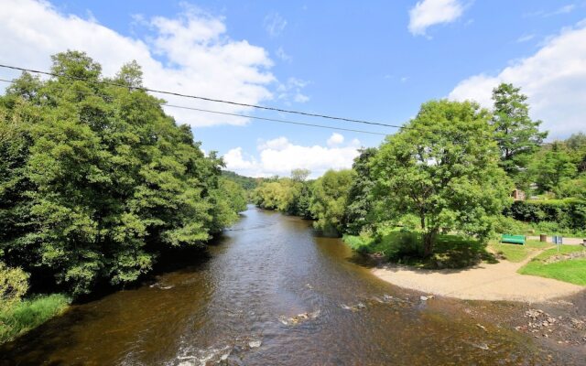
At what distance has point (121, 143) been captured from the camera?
62.9 ft

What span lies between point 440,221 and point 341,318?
37.4 feet

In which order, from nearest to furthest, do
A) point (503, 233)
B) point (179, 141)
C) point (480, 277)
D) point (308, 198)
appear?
point (480, 277) → point (503, 233) → point (179, 141) → point (308, 198)

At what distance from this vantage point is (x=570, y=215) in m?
28.9

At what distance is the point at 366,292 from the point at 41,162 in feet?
69.0

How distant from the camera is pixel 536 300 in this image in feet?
54.8

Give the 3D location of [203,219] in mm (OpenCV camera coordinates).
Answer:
(-9324, 3778, 29750)

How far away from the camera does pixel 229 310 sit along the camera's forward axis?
17.3 metres

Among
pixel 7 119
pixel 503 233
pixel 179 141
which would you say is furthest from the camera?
pixel 179 141

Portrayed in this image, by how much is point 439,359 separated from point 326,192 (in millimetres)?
36745

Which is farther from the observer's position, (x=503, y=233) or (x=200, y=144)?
(x=200, y=144)

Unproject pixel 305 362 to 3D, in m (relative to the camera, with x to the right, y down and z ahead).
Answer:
(0.52, 7.58, 12.01)

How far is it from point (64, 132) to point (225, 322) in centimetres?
1378

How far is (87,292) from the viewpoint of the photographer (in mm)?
17734

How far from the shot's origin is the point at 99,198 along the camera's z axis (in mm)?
18703

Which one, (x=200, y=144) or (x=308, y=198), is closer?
(x=200, y=144)

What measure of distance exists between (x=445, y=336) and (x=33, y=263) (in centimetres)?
2309

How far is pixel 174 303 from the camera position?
18.3 metres

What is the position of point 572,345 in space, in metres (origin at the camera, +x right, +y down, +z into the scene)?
(12.05, 7.00, 12.27)

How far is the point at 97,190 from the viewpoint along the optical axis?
18.9 meters

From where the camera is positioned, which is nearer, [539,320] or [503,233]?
[539,320]

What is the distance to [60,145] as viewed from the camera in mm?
15070

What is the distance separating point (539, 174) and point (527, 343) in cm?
3883
